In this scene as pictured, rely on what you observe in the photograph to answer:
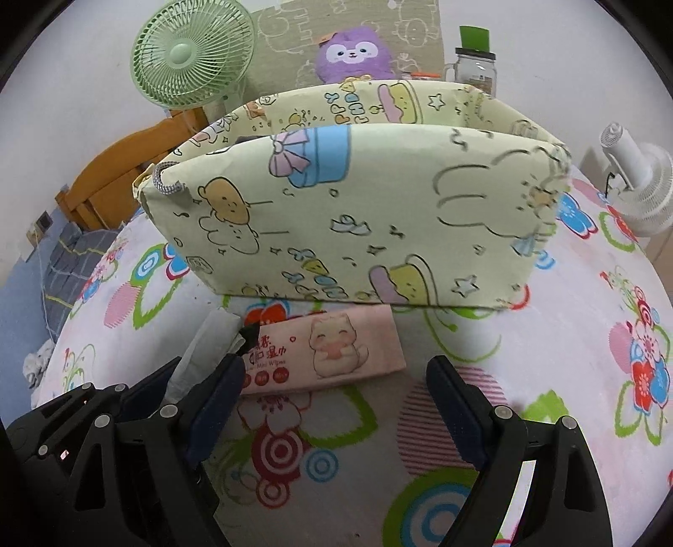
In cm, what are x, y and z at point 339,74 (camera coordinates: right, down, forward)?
(0.8, -35.6, 32.4)

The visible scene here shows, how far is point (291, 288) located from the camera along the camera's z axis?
13.7 cm

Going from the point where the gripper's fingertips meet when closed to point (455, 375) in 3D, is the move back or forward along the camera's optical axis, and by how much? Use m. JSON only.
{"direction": "back", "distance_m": 0.038}

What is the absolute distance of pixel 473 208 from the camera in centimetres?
7.9

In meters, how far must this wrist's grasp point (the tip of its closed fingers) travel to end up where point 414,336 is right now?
0.042

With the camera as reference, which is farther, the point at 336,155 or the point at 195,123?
the point at 195,123

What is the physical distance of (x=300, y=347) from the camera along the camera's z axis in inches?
5.09

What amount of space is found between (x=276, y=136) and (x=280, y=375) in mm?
106

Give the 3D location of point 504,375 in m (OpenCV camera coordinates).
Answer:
(0.087, 0.045, 0.106)

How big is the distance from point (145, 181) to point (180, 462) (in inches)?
4.53

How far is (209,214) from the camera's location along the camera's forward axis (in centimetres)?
9.8

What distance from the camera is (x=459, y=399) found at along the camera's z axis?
7.8cm

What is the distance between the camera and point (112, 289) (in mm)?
212

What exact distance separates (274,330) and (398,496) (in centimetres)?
10.5

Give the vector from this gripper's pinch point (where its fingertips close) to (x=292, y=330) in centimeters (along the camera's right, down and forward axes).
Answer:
(-2.4, -1.4, 0.7)

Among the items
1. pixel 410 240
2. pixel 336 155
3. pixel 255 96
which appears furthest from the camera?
pixel 255 96

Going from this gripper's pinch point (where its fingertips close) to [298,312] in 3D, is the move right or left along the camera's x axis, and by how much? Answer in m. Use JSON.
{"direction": "left", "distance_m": 0.022}

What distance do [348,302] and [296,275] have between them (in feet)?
0.121

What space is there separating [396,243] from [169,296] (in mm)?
183

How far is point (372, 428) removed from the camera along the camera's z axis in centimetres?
10.5

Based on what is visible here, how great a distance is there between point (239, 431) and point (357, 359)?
0.238ft

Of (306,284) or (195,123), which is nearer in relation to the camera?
(306,284)

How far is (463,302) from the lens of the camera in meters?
0.124

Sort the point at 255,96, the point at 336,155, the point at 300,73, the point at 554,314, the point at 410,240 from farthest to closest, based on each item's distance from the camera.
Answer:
the point at 255,96, the point at 300,73, the point at 554,314, the point at 410,240, the point at 336,155

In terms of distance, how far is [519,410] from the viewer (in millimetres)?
93

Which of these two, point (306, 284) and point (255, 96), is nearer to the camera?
point (306, 284)

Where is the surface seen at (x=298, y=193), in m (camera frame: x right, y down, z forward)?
(-0.012, -0.033, 0.086)
